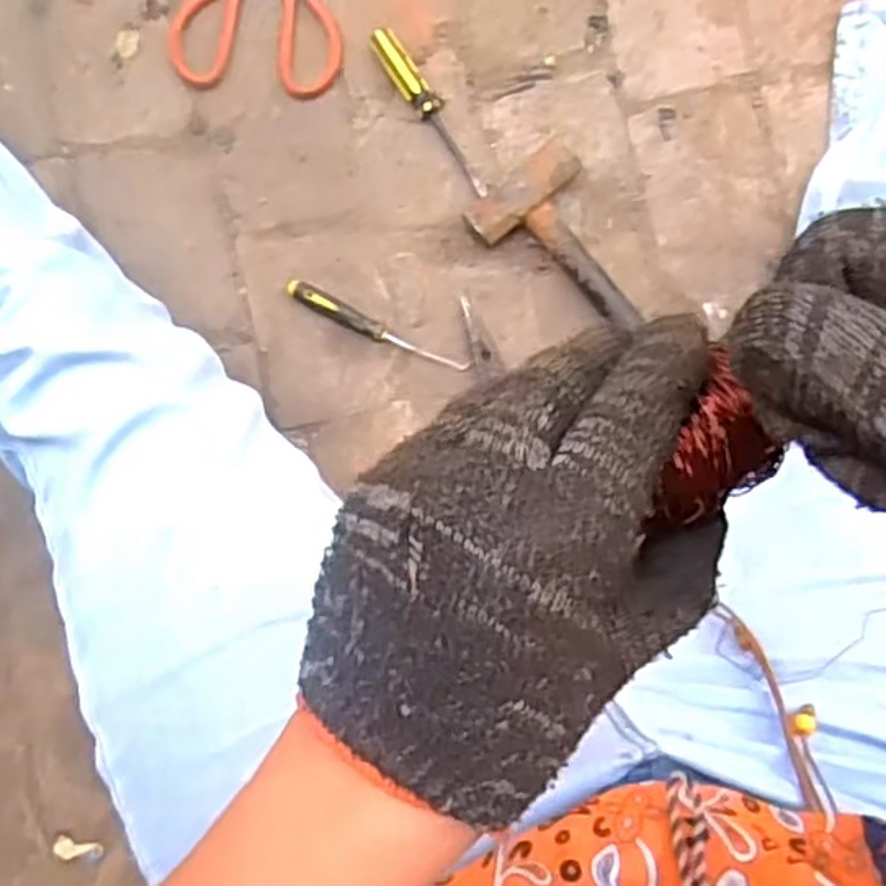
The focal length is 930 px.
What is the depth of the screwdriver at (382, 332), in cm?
77.2
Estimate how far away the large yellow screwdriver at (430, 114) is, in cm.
78.6
